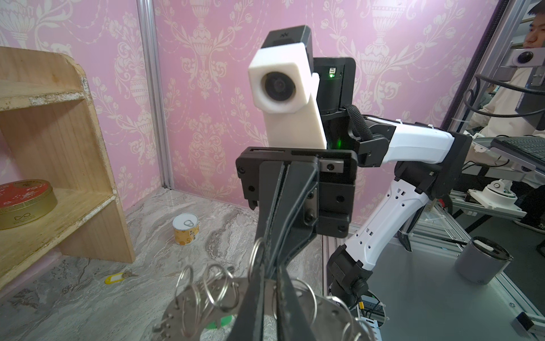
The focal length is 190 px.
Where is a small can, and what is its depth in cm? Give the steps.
Location: (185, 229)
Endpoints: (174, 230), (198, 227)
Span in the image = √((198 - 174)² + (230 - 227)²) = 24 px
Real span ≈ 7.0 cm
Depth = focal length × real span / span in the image = 190 × 7.0 / 24 = 55.4 cm
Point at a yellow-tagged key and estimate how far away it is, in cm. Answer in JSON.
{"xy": [116, 278], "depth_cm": 49.7}
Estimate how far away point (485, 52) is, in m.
0.49
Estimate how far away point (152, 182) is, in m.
0.84
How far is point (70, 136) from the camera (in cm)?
38.8
